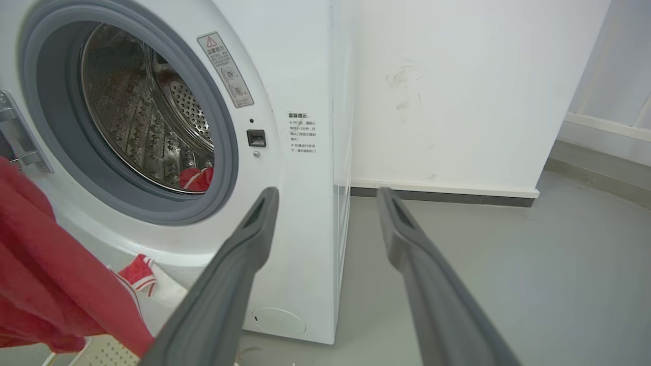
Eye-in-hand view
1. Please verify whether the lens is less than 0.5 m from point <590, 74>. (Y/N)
N
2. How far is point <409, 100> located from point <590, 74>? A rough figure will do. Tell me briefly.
approx 0.92 m
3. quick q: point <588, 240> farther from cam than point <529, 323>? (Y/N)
Y
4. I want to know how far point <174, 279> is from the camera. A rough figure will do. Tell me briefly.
0.48 m or so.
